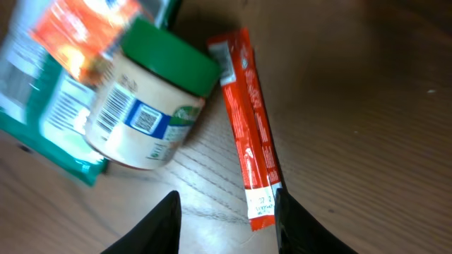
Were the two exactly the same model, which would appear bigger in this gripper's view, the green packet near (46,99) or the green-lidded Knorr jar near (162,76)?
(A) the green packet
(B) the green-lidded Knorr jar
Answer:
(B) the green-lidded Knorr jar
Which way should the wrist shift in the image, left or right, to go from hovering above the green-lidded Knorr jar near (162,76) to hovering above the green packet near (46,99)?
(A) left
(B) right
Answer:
(A) left
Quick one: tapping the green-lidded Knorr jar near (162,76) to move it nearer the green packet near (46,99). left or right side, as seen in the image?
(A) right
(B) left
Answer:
(A) right
